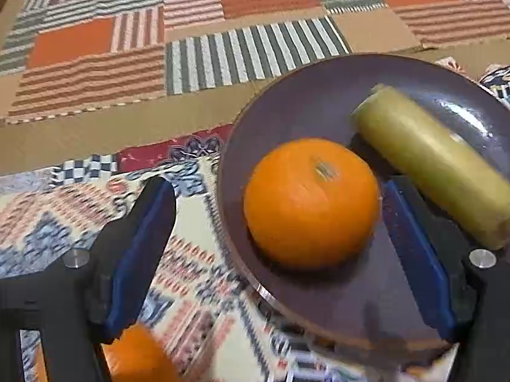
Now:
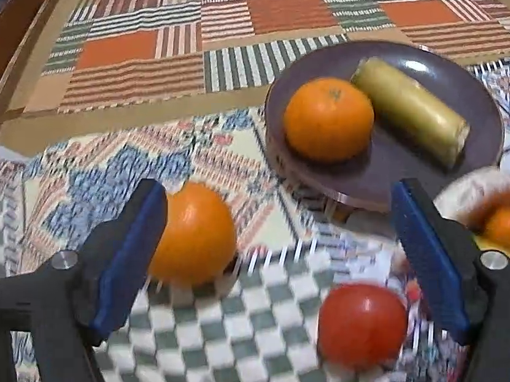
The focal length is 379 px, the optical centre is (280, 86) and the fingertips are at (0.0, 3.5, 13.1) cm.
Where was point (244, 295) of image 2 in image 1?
out of view
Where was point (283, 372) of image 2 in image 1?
out of view
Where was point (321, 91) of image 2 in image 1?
[306, 163]
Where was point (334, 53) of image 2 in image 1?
[327, 72]
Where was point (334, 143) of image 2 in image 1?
[319, 245]
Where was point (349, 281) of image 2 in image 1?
out of view
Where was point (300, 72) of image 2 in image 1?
[280, 105]
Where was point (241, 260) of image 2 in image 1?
out of view
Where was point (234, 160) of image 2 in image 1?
[178, 249]
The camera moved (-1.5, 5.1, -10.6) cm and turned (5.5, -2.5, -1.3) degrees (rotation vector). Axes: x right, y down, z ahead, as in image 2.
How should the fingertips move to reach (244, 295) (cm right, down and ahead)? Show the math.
Match in image 1: out of view, so can't triangulate
Estimated depth ≈ 20.5 cm
Right of the camera ≈ -2.2 cm
Down from the camera ≈ 12.8 cm
Offset = (right, down, depth) − fingertips = (-2.2, 12.8, 20.5) − (0.0, 3.5, 13.1) = (-2.2, 9.3, 7.4) cm
Is that point where the fingertips would close? no
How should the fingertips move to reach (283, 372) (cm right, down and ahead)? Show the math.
Match in image 1: out of view, so can't triangulate
Estimated depth ≈ 16.4 cm
Right of the camera ≈ 0.2 cm
Down from the camera ≈ 15.7 cm
Offset = (right, down, depth) − fingertips = (0.2, 15.7, 16.4) − (0.0, 3.5, 13.1) = (0.2, 12.2, 3.3) cm
Is that point where the fingertips would close? no
